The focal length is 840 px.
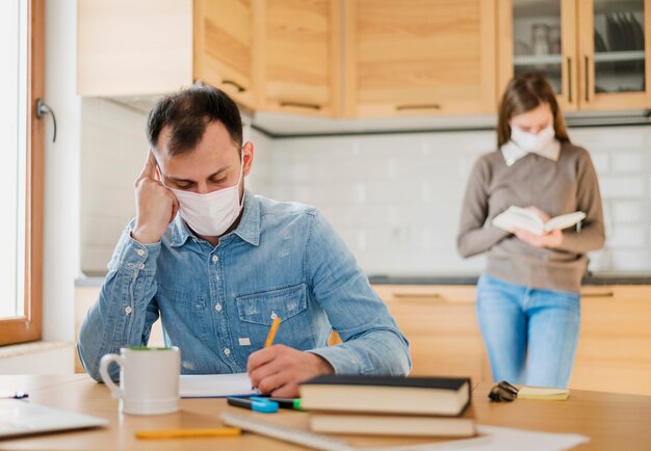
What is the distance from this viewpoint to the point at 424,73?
141 inches

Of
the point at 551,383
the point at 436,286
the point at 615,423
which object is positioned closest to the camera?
the point at 615,423

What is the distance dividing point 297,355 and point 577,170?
6.31ft

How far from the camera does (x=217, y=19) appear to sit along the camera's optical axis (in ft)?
10.3

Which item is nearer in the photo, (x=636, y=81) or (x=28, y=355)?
(x=28, y=355)

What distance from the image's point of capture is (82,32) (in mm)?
3037

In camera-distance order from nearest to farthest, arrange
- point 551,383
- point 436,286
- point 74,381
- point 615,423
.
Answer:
point 615,423, point 74,381, point 551,383, point 436,286

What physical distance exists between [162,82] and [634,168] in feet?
6.77

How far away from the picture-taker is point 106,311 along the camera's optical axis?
1518mm

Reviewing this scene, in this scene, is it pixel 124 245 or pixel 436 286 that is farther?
pixel 436 286

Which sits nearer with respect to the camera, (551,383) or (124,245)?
(124,245)

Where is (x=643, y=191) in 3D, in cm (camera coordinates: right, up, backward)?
(138, 15, -366)

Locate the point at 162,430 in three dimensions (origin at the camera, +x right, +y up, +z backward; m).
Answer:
(-0.19, -0.24, -0.99)

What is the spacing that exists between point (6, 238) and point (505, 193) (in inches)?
68.1

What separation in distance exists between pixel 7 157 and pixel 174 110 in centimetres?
154

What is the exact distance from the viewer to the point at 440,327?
321cm

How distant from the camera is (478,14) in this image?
356 centimetres

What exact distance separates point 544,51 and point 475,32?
0.98 feet

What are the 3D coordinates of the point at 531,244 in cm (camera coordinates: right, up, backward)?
(70, -7, -284)

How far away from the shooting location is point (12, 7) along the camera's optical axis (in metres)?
2.94

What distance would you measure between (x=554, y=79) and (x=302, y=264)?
7.43ft

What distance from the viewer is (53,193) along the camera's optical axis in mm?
3006

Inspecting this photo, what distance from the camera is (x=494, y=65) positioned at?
11.6 feet
